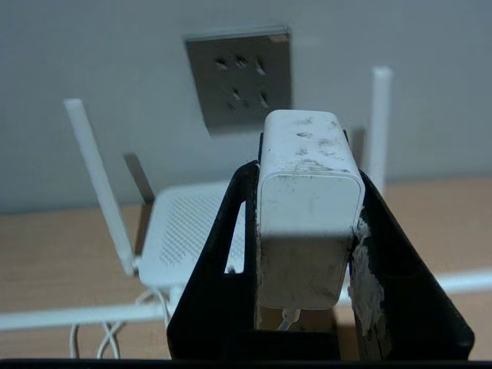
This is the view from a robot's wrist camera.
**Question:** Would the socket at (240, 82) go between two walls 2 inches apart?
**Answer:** no

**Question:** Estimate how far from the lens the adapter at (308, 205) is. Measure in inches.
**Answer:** It's about 3.8 inches away.

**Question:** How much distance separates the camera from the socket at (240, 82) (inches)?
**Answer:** 11.1 inches or so.

